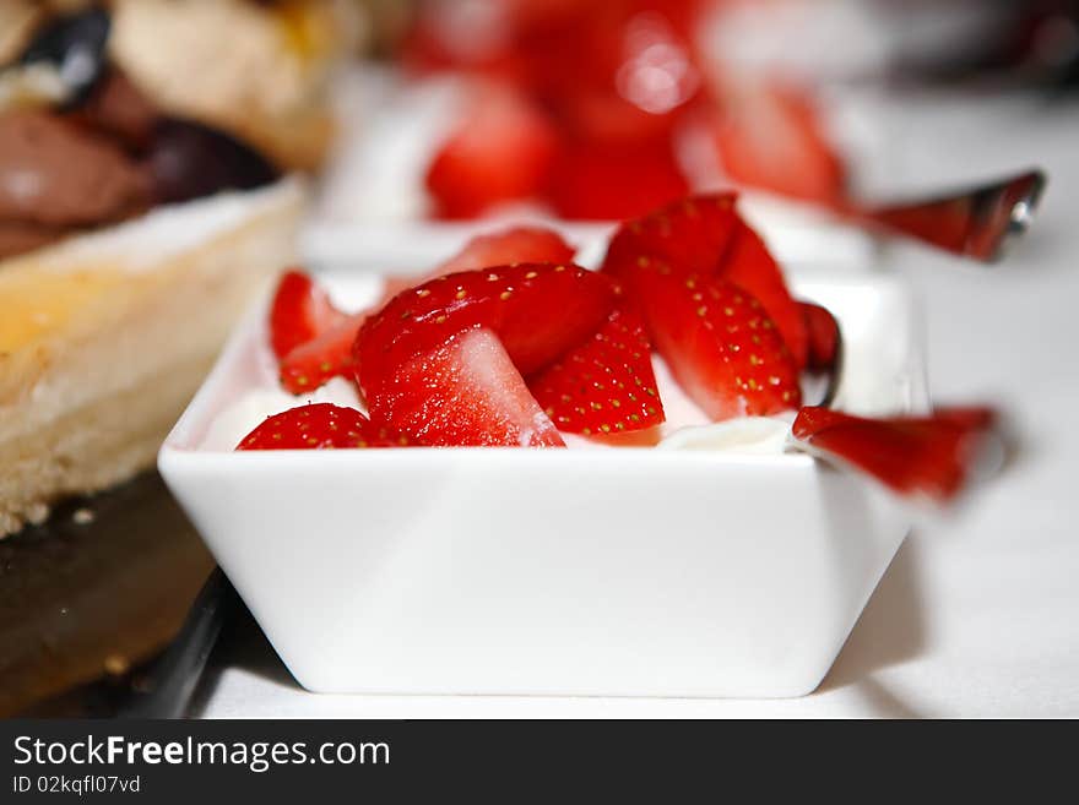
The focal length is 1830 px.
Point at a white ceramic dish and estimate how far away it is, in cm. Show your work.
Pixel: (552, 547)
Edges: (215, 553), (907, 528)
Size in pixels = √((907 − 215)² + (553 − 528)²) = 692 px
Physical size ≈ 7.5 cm
Distance = focal length × physical size ÷ size in pixels = 1830 × 7.5 ÷ 692 = 19.8 cm
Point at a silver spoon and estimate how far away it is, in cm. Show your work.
Pixel: (963, 216)
Edges: (840, 213), (1036, 206)
Size in pixels = √((1036 − 840)² + (213 − 206)²) = 196 px
Physical size ≈ 2.6 cm
Distance = focal length × physical size ÷ size in pixels = 1830 × 2.6 ÷ 196 = 24.3 cm
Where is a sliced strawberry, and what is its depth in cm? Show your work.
Pixel: (491, 305)
Edges: (356, 342), (613, 293)
Size in pixels = √((613 − 356)² + (342 − 293)²) = 262 px
Physical size ≈ 2.9 cm
Distance = focal length × physical size ÷ size in pixels = 1830 × 2.9 ÷ 262 = 20.3 cm
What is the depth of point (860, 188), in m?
0.339
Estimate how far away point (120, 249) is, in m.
0.256
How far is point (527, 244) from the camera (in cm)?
22.6
